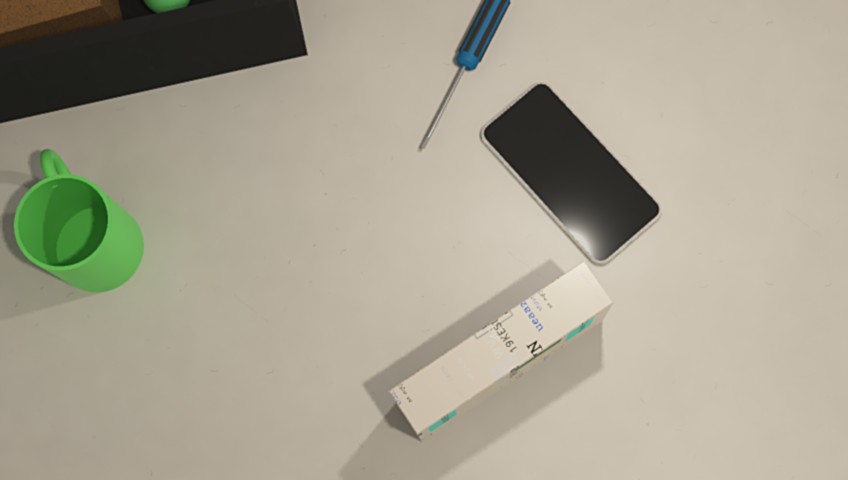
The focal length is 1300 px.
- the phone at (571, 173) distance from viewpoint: 107.3 centimetres
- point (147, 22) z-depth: 99.7 centimetres
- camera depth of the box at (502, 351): 96.0 centimetres
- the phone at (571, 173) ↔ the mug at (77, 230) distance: 41.3 centimetres
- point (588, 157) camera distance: 107.6 centimetres
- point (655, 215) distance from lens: 106.3 centimetres
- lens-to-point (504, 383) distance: 101.5 centimetres
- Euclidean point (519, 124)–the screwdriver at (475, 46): 7.5 centimetres
